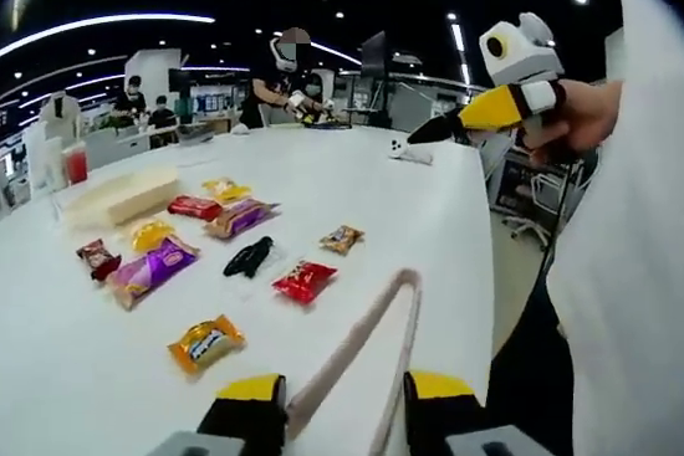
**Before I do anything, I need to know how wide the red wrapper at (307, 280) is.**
0.025 meters

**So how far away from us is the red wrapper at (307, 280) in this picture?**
0.182 meters

